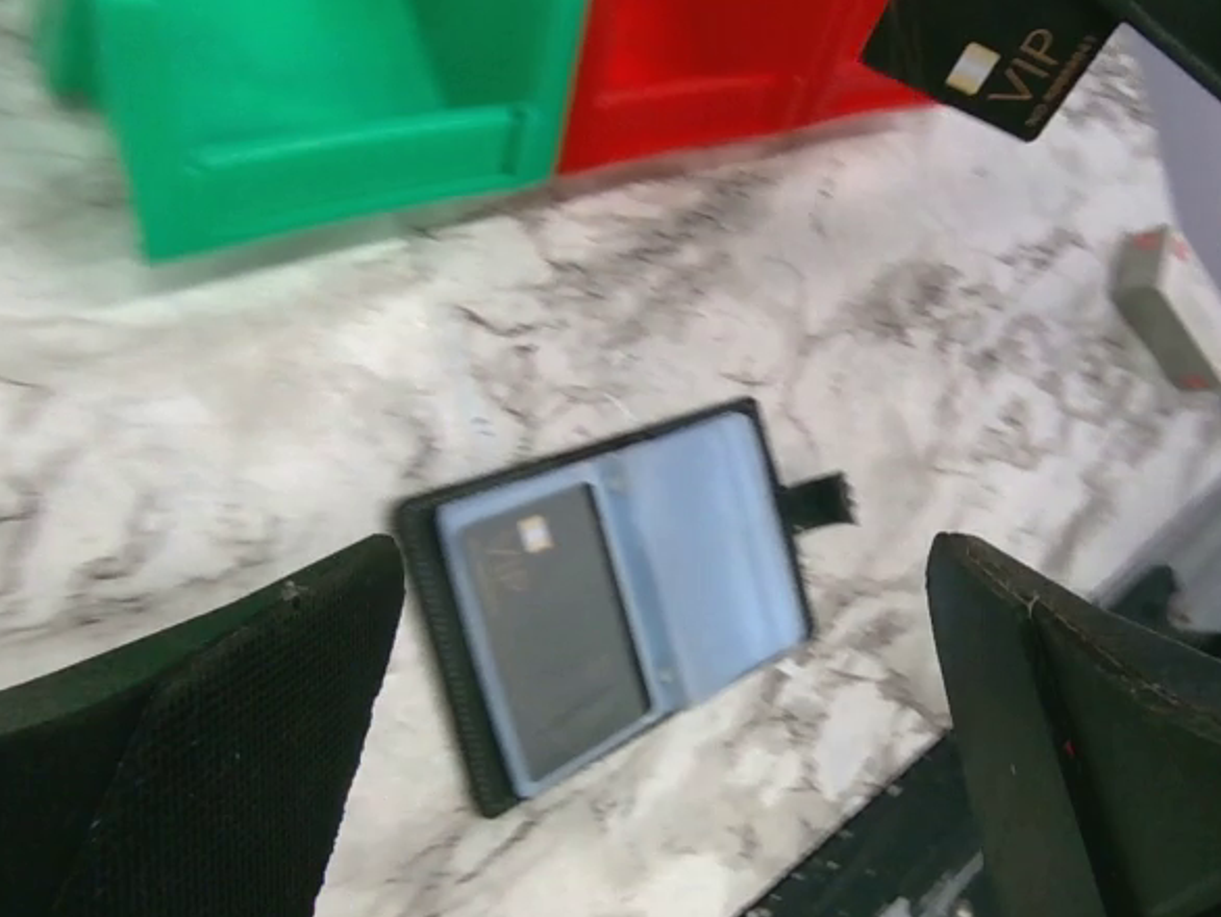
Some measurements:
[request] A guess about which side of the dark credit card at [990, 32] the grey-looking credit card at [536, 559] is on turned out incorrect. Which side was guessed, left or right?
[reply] right
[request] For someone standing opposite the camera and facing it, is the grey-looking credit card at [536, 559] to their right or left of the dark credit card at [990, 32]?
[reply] right
